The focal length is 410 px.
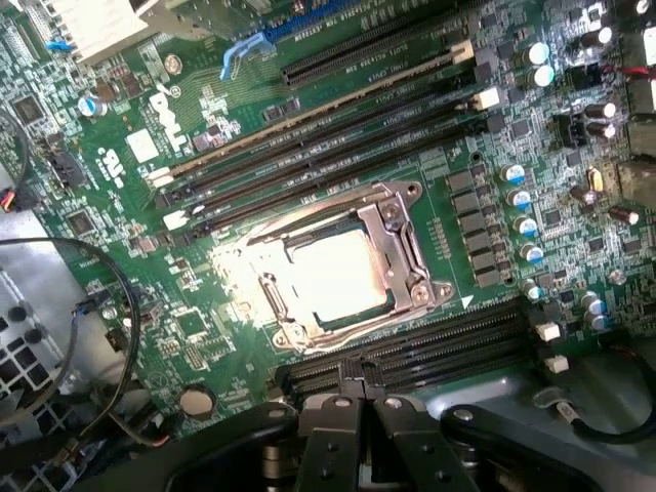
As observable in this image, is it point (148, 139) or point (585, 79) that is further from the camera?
point (148, 139)

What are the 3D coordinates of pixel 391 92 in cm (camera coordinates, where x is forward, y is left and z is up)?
(17.7, -2.8, 6.9)

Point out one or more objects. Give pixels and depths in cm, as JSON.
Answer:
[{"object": "cpu", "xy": [333, 274], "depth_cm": 20.2}]

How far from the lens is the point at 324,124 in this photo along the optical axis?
18.3 centimetres

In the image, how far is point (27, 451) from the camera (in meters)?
0.220

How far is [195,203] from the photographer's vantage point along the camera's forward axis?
0.657ft

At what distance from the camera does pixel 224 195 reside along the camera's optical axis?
19.7 cm

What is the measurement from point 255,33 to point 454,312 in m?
0.162

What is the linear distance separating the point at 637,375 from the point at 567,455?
15.6 centimetres

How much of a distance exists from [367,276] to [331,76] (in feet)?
0.310

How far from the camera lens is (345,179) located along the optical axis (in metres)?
0.191

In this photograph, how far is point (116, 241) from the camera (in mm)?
215

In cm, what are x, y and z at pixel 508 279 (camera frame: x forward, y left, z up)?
(20.4, -9.2, -1.5)

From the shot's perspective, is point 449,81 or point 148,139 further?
point 148,139

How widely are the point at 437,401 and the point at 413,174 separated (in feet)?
0.427

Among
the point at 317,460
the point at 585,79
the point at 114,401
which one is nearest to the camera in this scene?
the point at 317,460

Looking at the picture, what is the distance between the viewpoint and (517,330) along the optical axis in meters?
0.208

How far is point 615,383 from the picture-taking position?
0.645ft
